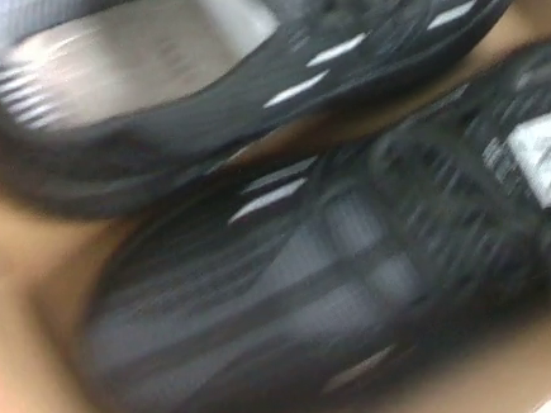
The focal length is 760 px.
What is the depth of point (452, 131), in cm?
24.9
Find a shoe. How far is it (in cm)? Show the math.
Pixel: (285, 288)
Edge pixels: (400, 124), (484, 313)
Apparent span = √((484 - 400)² + (313 - 124)²) = 207 px
Actual span ≈ 6.7 cm
Distance from the camera = focal length × actual span / apparent span = 760 × 6.7 / 207 = 24.6 cm
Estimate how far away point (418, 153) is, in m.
0.248
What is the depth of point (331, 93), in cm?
26.5
